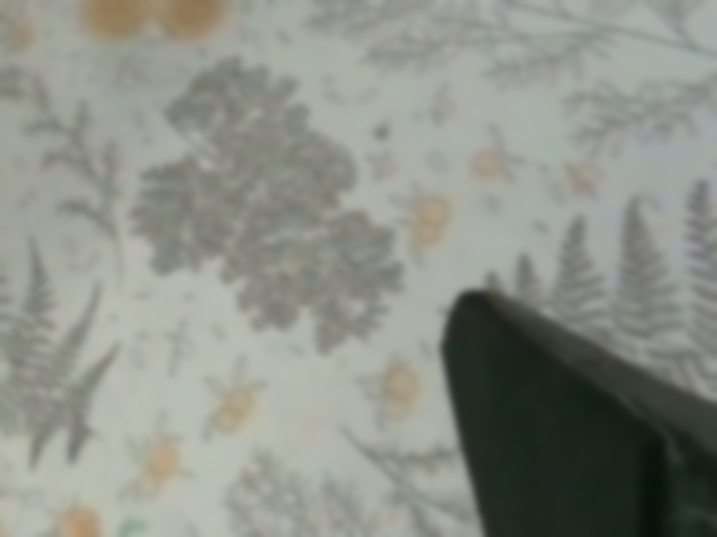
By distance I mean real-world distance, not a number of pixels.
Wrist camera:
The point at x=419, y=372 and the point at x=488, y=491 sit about twenty-seven centimetres from each other.
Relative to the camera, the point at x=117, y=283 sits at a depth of forty-seven centimetres.
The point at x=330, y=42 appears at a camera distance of forty-six centimetres.
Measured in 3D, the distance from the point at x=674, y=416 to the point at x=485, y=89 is thirty-three centimetres.
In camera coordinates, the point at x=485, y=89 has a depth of forty-three centimetres.
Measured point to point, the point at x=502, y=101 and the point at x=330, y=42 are seven centimetres apart.
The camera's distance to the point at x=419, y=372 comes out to forty-one centimetres.
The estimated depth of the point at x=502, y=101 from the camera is forty-two centimetres.
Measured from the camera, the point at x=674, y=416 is eleven centimetres away.
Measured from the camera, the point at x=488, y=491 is fourteen centimetres away.
